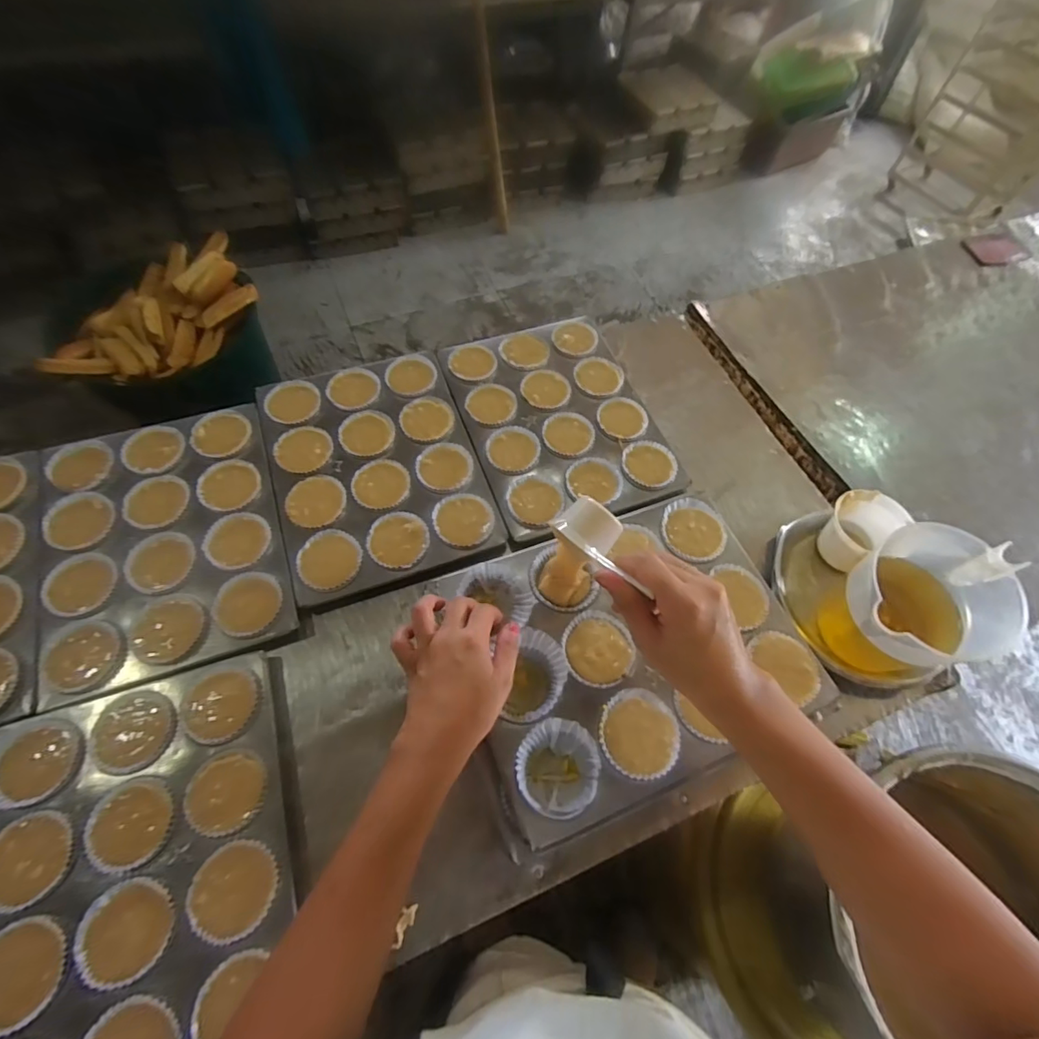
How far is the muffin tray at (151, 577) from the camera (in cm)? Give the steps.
Opposite edges: (39, 589), (282, 536)
Physical size ≈ 27.5 cm
Size in pixels = √((282 - 39)² + (589 - 536)²) = 249 px
Focal length ≈ 510 px
Distance from the camera = focal length × physical size / size in pixels = 510 × 27.5 / 249 = 56.3 cm
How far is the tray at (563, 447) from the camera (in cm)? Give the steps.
Opposite edges: (543, 325), (622, 514)
Physical size ≈ 27.4 cm
Size in pixels = √((622 - 543)² + (514 - 325)²) = 205 px
Distance from the camera = focal length × physical size / size in pixels = 510 × 27.4 / 205 = 68.2 cm
